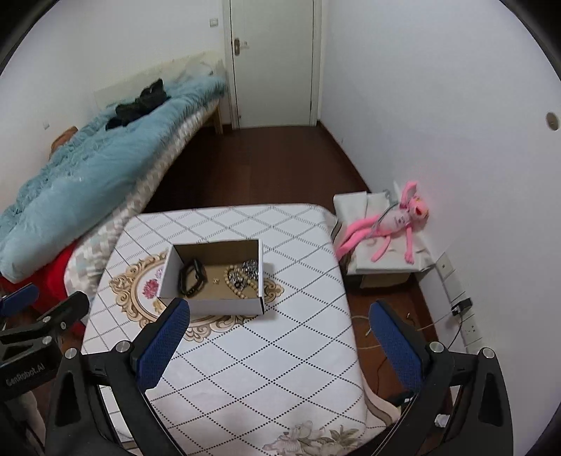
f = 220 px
### What's the depth to the low white box at 379,259?
0.733 m

### What's the depth to the pink plush toy at 389,224?
0.779 m

### What's the depth to the surface at 145,160?
0.648 m

